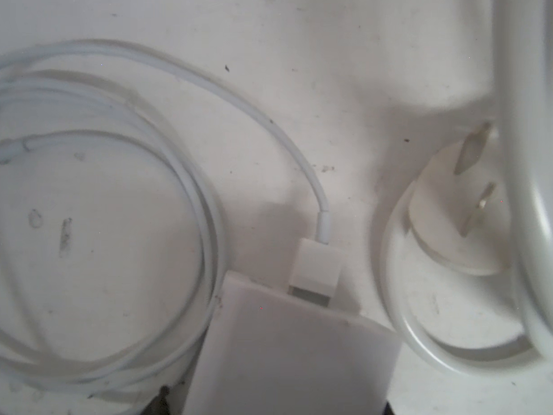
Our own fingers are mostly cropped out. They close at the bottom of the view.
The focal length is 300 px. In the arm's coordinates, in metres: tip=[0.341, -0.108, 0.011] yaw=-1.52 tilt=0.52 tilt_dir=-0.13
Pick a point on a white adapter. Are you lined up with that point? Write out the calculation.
White adapter: at (283, 347)
Going straight down, the gripper lands at: (261, 411)
Offset right in the picture ≈ 0.003 m
Offset up in the picture ≈ 0.025 m
Picture right, in the arm's axes = (cos(yaw), sin(yaw)) = (cos(-1.52), sin(-1.52)) = (0.051, -0.999)
Picture up, in the arm's axes = (-sin(yaw), cos(yaw)) = (0.999, 0.051)
Move = offset right · picture right + offset up · picture up = 0.003 · (0.051, -0.999) + 0.025 · (0.999, 0.051) = (0.025, -0.002) m
New position = tip + move = (0.341, -0.108) + (0.025, -0.002) = (0.366, -0.110) m
Length of the move = √(0.025² + (-0.002)²) = 0.025 m
Lined up (within 0.02 m)? 0.025 ≥ 0.02, so no
